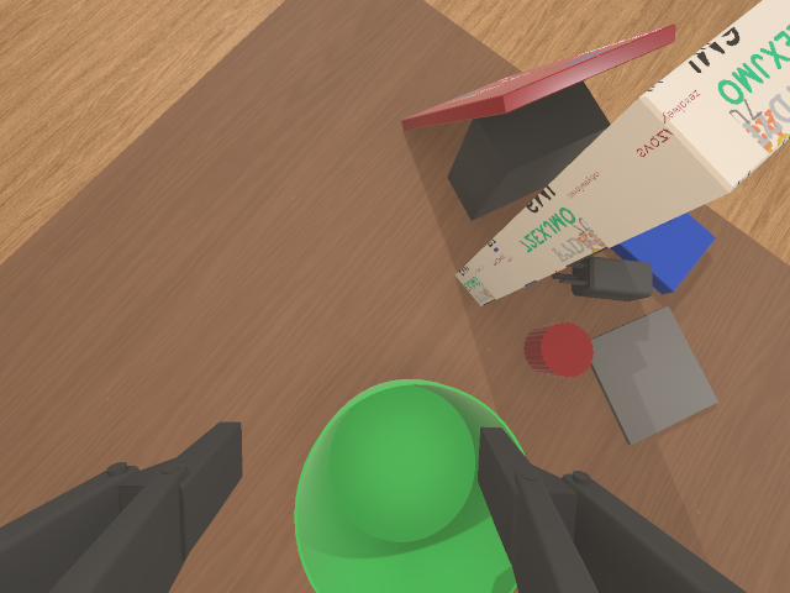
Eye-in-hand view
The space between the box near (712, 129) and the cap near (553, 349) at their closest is 3.7 centimetres.
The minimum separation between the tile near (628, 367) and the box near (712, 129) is 6.7 centimetres.
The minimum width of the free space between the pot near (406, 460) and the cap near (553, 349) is 5.7 centimetres.
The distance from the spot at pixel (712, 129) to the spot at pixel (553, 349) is 16.9 centimetres.
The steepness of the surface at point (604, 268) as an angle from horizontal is 0 degrees.
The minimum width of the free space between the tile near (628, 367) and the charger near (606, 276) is 1.4 centimetres.
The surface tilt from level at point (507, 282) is 90 degrees.
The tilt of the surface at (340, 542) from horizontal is 84 degrees.
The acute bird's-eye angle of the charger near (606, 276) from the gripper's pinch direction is 4 degrees.
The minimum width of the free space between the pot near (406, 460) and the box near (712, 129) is 6.3 centimetres.
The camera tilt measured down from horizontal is 79 degrees.
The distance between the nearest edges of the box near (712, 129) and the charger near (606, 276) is 1.1 centimetres.
